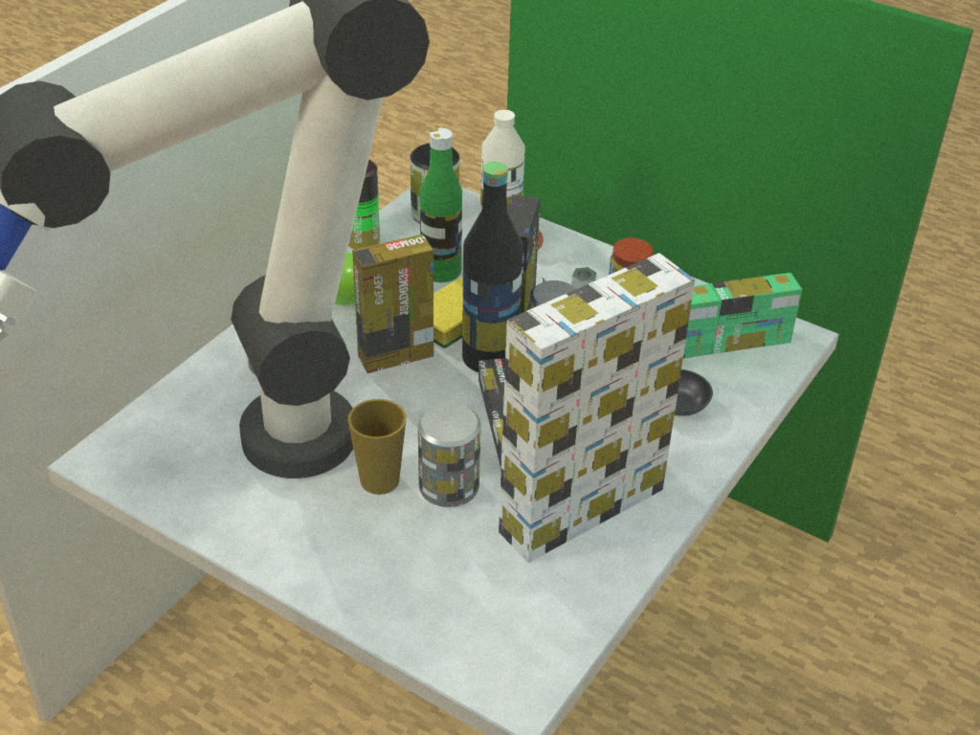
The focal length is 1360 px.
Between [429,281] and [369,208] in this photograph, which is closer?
[429,281]

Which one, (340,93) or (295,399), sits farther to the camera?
(295,399)

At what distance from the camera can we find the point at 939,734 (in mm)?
2197

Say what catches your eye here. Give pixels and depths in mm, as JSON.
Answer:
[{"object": "box", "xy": [742, 314], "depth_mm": 1832}, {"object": "bottle", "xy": [442, 209], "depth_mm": 1892}]

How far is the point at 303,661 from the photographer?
2.28 m

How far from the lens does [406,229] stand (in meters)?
2.08

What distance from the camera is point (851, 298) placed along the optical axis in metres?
2.18

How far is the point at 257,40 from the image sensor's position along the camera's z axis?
1.37 meters

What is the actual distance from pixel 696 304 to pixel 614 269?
131 millimetres

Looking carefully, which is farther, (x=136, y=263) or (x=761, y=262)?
(x=761, y=262)

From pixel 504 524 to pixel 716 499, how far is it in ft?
0.89

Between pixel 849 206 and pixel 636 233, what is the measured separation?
400 millimetres

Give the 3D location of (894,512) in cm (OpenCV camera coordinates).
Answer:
(76.2, 27.3, 256.5)

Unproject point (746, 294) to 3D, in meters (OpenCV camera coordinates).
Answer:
(0.341, -0.098, 1.817)

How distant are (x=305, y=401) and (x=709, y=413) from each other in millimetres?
533

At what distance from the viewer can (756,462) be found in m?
2.49

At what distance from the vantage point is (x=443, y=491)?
5.309 feet

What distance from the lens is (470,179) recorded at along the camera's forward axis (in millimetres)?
3389
